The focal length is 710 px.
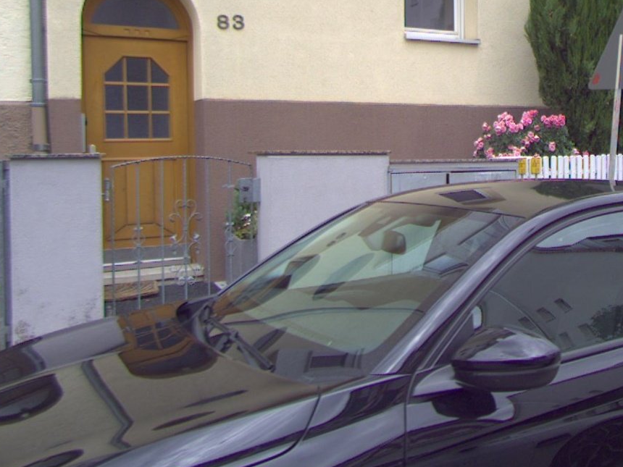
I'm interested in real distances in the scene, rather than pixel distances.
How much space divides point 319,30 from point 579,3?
280 centimetres

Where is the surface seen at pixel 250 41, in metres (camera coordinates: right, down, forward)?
(-0.59, -1.82, 7.15)

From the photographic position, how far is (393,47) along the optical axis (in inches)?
303

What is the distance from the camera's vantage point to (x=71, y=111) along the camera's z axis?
6617 millimetres

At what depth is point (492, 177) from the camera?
5994 millimetres

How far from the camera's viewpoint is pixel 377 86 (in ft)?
25.2

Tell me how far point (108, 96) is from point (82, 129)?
0.37 meters

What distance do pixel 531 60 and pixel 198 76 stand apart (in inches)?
145

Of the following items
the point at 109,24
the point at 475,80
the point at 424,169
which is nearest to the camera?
the point at 424,169

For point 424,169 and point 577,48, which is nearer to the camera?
point 424,169

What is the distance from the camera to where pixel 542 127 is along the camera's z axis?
750 centimetres

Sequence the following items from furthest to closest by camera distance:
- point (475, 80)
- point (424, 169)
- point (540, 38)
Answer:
1. point (475, 80)
2. point (540, 38)
3. point (424, 169)

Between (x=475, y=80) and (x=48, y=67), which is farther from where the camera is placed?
(x=475, y=80)

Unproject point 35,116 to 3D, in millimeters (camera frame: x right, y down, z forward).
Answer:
(-2303, -973, 6572)

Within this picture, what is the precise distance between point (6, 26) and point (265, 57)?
2.21 m

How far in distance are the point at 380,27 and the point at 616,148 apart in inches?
111

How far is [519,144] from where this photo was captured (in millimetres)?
7271

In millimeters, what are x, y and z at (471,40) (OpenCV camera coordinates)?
(1869, -2159, 8030)

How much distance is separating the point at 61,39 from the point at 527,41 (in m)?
4.70

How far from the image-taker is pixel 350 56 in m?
7.59

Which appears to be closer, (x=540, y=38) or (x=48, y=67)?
(x=48, y=67)

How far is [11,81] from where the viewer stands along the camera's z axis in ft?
21.6

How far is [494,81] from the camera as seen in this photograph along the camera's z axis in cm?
820
